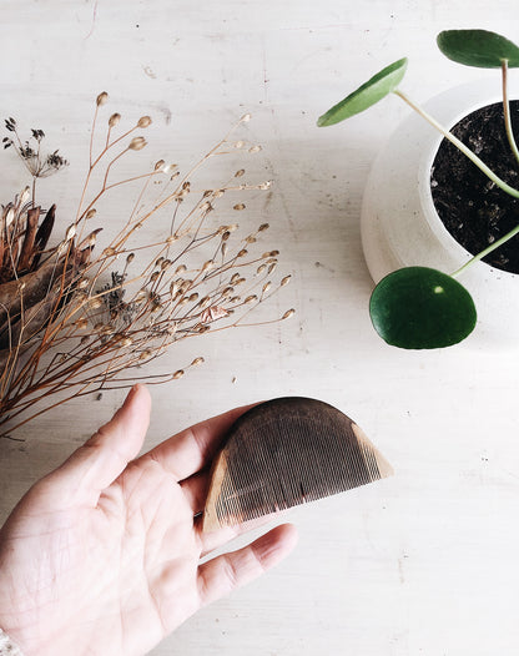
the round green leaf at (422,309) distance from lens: 0.40 metres
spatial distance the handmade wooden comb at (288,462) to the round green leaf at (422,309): 0.11 metres
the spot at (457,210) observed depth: 0.43 metres
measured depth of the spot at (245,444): 0.46 metres
